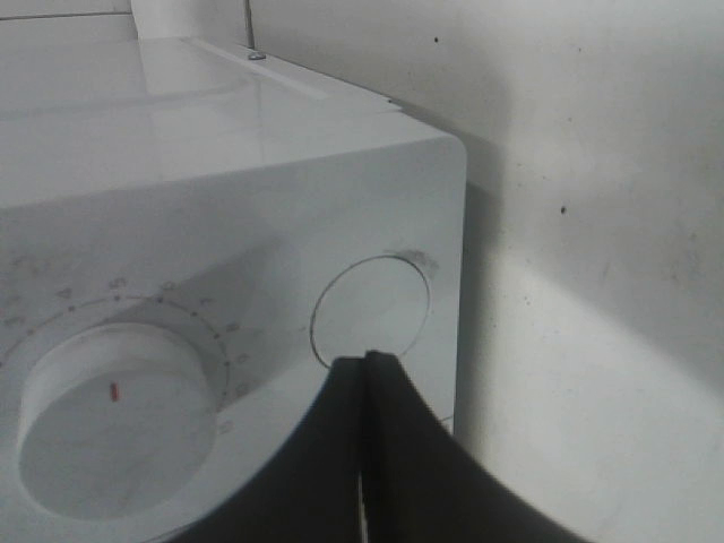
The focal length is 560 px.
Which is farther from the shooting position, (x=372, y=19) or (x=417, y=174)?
(x=372, y=19)

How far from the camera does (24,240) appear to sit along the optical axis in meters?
0.110

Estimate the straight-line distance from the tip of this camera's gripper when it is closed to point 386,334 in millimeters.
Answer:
41

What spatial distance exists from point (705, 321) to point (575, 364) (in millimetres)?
42

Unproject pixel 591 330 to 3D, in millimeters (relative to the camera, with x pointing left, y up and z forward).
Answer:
(-58, -21, 145)

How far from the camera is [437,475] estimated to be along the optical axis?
0.073 metres

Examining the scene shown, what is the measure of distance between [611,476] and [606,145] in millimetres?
85

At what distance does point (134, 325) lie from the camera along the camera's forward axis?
12.2 centimetres

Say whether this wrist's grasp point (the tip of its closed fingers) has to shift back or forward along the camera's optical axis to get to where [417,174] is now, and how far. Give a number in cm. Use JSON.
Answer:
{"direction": "forward", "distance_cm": 2.6}

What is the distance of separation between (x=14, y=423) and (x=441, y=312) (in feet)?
0.360

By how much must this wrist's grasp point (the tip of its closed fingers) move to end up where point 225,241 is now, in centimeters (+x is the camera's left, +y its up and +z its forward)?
(3.1, 3.3, 0.8)

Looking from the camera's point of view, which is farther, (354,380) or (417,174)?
(417,174)

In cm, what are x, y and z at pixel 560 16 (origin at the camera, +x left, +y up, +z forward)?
(-4.7, 5.5, 13.4)

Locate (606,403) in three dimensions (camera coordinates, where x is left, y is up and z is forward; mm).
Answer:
(-62, -39, 145)

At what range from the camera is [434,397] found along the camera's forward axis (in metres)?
0.181

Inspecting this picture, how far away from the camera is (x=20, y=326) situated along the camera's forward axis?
0.116 meters

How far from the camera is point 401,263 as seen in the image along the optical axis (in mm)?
153

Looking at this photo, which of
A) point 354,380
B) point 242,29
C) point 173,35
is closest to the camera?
point 354,380

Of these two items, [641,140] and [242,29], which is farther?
[242,29]

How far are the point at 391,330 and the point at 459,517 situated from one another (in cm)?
9.8

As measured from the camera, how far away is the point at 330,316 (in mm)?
149

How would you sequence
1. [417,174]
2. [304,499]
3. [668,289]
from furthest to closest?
[417,174] > [668,289] > [304,499]

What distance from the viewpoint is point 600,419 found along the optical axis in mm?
148

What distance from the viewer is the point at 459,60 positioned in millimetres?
172

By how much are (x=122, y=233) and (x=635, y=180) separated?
110mm

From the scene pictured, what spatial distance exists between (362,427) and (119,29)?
2.913 feet

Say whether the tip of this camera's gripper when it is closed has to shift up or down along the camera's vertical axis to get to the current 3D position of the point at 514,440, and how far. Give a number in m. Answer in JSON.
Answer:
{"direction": "down", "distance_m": 0.031}
